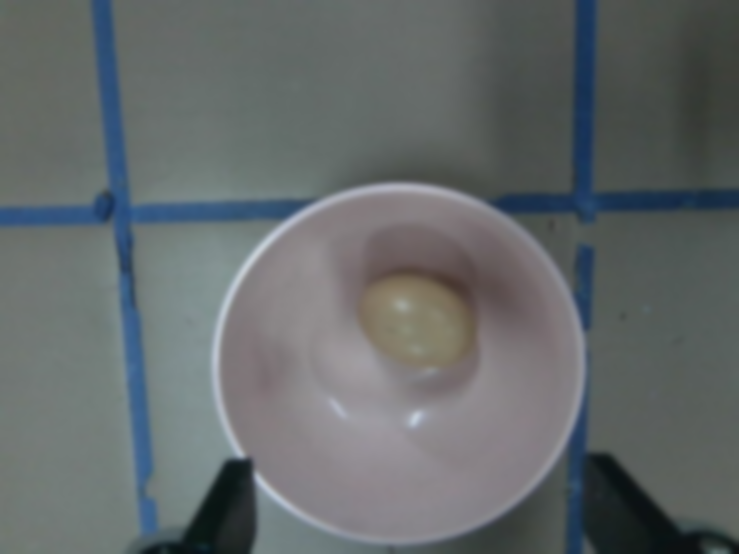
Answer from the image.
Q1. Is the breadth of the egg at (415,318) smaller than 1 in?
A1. No

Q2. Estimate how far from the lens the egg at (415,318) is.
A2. 9.4 in

